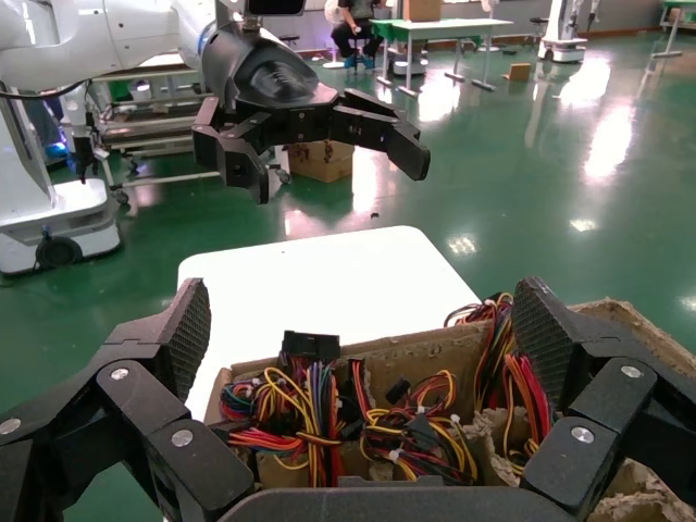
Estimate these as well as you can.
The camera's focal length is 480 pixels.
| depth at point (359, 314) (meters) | 0.90 |
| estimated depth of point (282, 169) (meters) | 3.06 |
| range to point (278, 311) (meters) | 0.91 |
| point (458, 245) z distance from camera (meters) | 2.41 |
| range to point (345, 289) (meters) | 0.97 |
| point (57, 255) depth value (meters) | 2.00 |
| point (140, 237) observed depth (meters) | 2.33 |
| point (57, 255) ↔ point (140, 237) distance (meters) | 0.41 |
